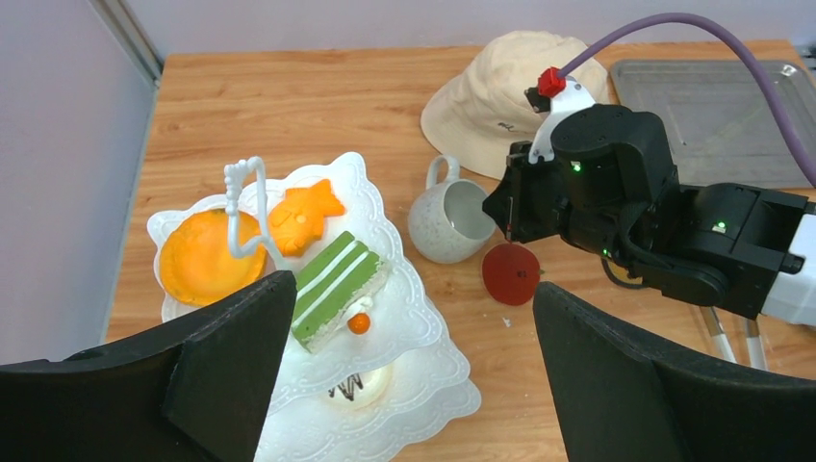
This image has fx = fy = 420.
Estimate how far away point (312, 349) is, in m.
0.236
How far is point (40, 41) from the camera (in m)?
0.464
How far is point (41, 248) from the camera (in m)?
0.446
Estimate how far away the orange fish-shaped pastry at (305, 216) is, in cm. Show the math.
Physical size: about 3.6 cm
Endpoints: (285, 194), (321, 235)
Size in pixels = sqrt((321 - 285)^2 + (235 - 194)^2) = 55 px
Depth = focal length * physical size / size in pixels = 420 * 3.6 / 55 = 27.5 cm
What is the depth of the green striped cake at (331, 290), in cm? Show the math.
Physical size: about 3.6 cm
Endpoints: (306, 265), (348, 307)
Size in pixels = sqrt((348 - 306)^2 + (307 - 265)^2) = 59 px
Depth = focal length * physical size / size in pixels = 420 * 3.6 / 59 = 25.6 cm
